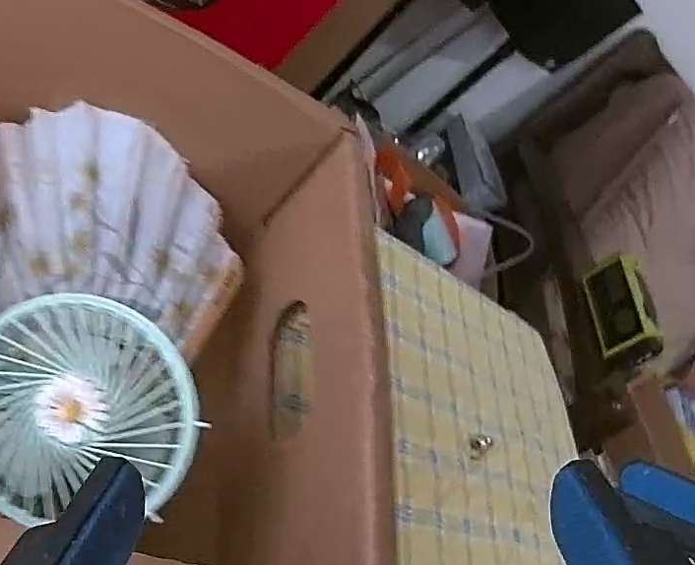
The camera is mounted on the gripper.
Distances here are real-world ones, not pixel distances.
How far apart, point to point, are the point at (x=666, y=419) and the point at (x=198, y=470)? No need to be exact. Answer: ~1.17m
The point at (x=609, y=53) nearer to the lens than the point at (x=198, y=470)? True or false? Answer: False
Give the depth of the point at (x=572, y=390) relative to the camera. No need to be exact. Answer: ~0.78m
Which is closest to the camera between the point at (x=488, y=464) and the point at (x=666, y=419)? Answer: The point at (x=488, y=464)
Depth comparison between the point at (x=578, y=88) and the point at (x=126, y=282): which is farther? Answer: The point at (x=578, y=88)
Say how far the point at (x=578, y=88) is from the point at (x=126, y=282). No need to be exact. Answer: ~1.17m
